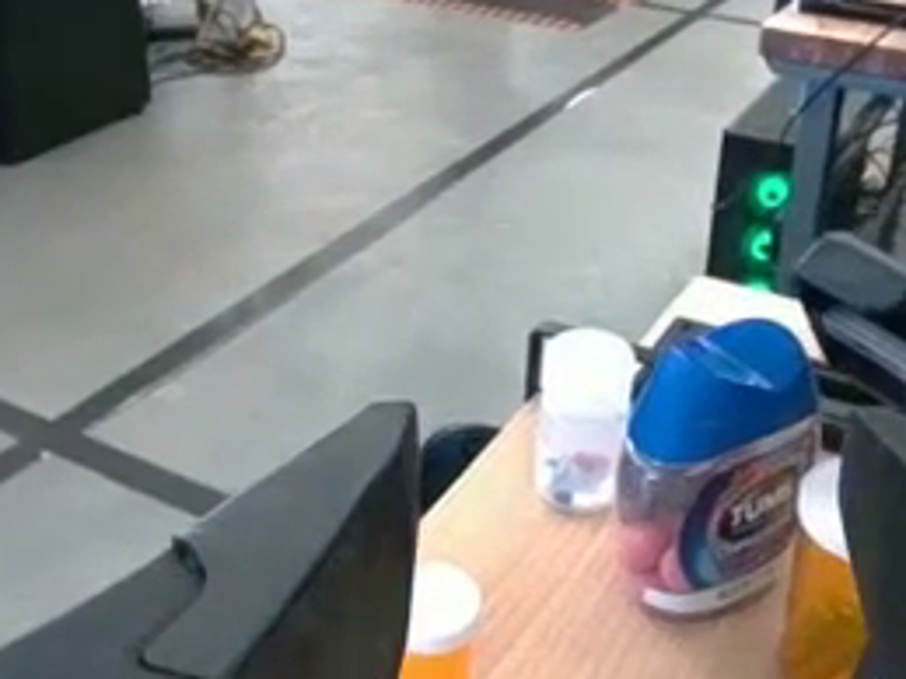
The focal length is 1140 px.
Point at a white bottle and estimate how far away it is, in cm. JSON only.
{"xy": [585, 358], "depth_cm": 41.3}
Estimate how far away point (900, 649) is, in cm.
9.2
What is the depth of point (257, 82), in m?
3.749
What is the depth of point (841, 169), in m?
1.943
